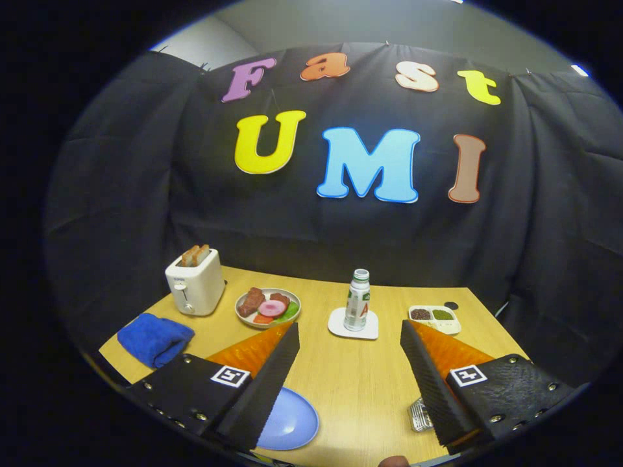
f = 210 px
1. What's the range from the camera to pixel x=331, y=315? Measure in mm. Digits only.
586
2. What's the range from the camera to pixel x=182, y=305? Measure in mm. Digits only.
509
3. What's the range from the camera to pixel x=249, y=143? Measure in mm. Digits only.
730
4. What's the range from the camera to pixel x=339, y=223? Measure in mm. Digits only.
731
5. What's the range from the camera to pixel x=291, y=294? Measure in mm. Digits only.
669
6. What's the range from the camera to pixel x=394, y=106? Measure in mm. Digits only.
573
